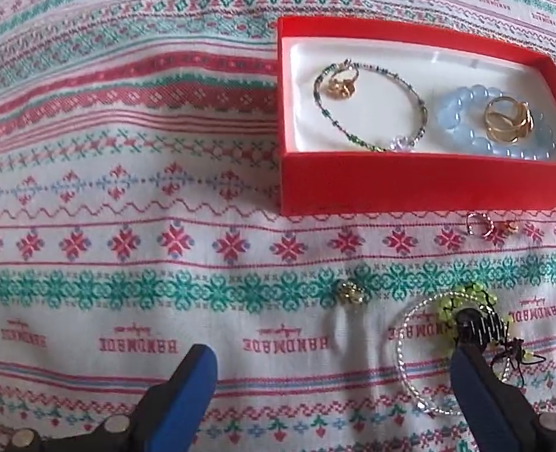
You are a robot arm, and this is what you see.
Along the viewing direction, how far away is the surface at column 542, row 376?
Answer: approx. 14.2 cm
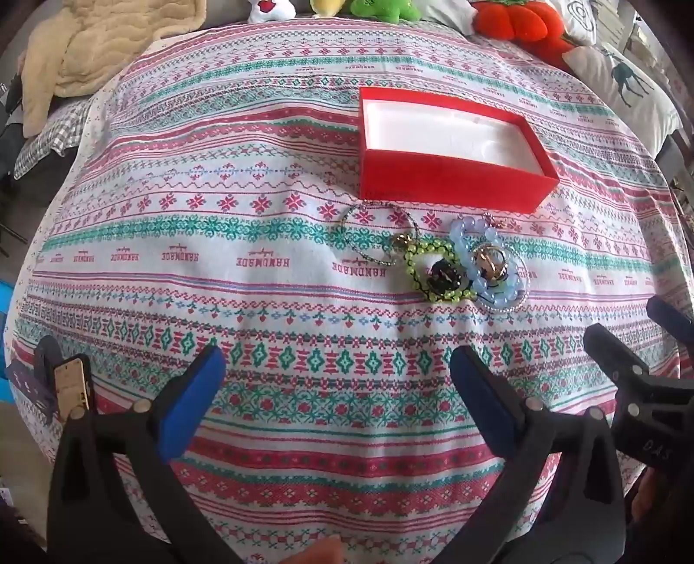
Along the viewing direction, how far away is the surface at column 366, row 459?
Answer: approx. 13.2 cm
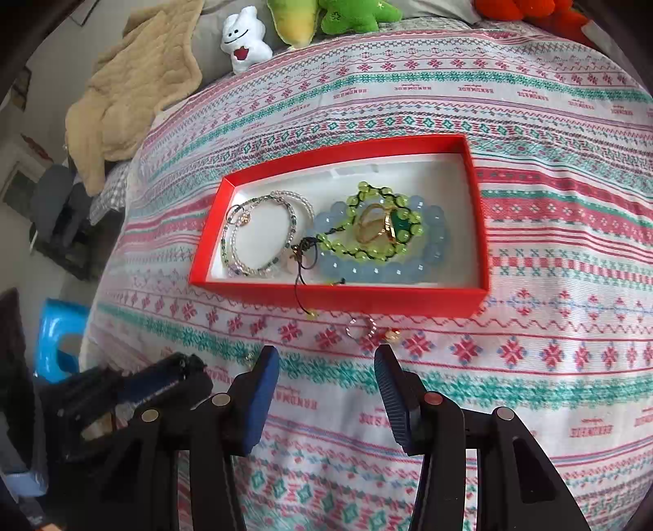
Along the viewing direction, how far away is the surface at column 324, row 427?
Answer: approx. 14.4 cm
